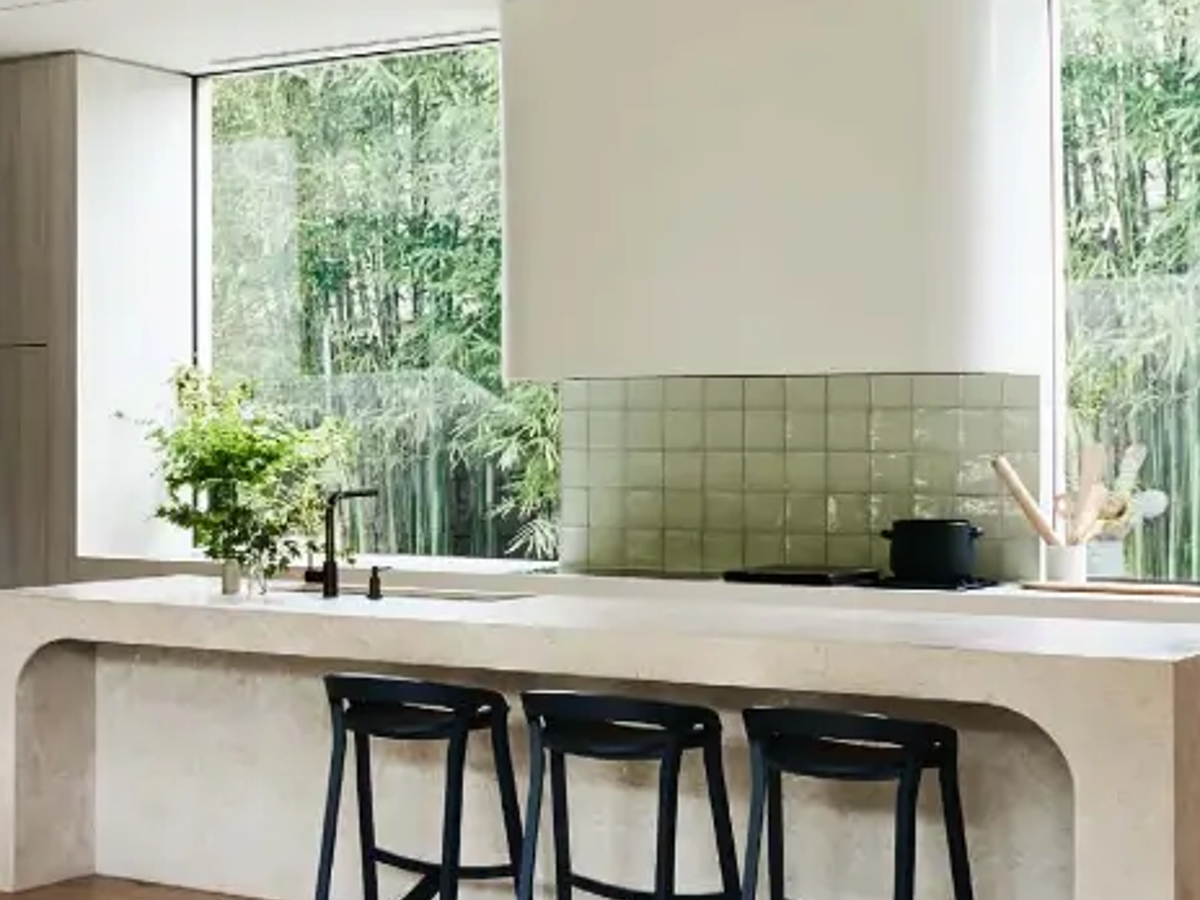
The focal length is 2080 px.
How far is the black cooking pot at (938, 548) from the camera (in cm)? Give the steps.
Endpoints: (883, 534), (981, 534)
Actual size ≈ 29.7 cm
Size in the image = 981 − 883 = 98 px
Distance = focal length × actual size ÷ size in the image = 2080 × 29.7 ÷ 98 = 630.4 cm
